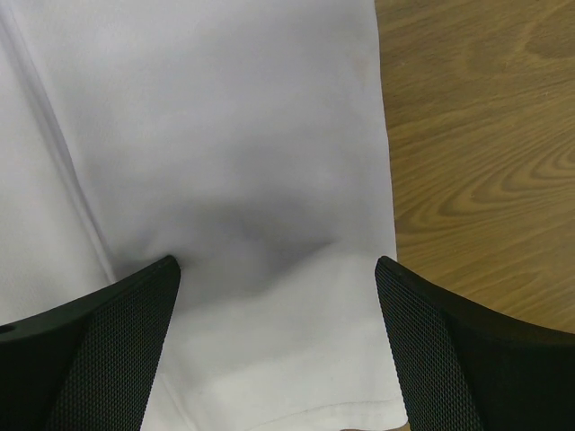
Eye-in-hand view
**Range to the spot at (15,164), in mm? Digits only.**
122

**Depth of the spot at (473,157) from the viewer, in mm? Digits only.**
181

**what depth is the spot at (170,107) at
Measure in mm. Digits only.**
130

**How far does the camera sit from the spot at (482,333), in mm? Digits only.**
69

